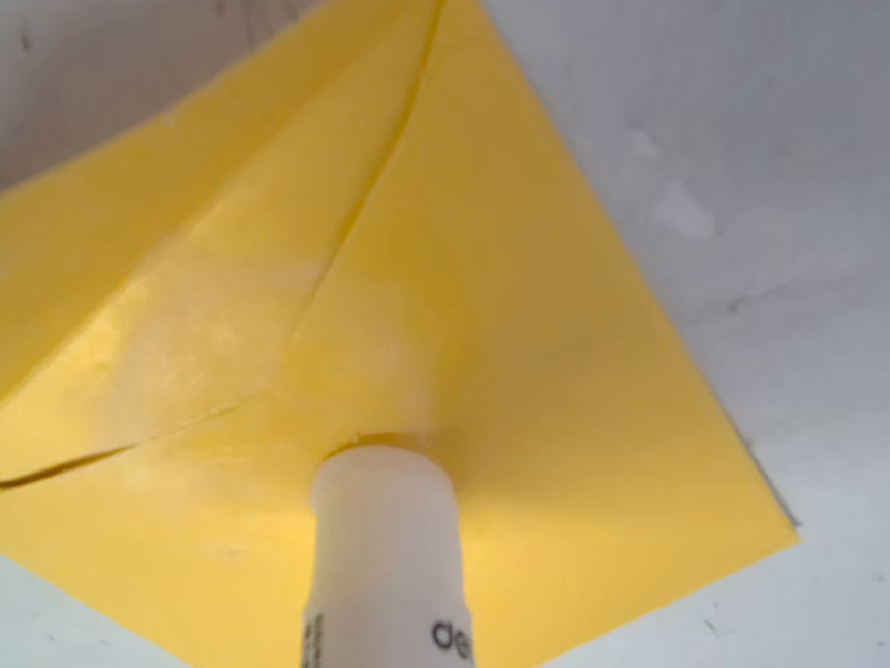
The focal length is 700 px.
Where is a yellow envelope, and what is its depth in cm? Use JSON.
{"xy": [334, 262], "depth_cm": 9.4}
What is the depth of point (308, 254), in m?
0.093
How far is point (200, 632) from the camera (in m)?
0.139
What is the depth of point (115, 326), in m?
0.098
